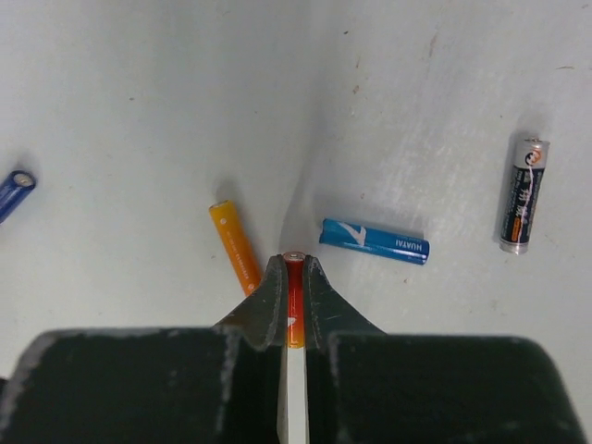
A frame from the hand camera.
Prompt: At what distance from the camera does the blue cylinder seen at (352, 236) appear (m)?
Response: About 0.141 m

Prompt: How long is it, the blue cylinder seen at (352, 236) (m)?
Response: About 0.042 m

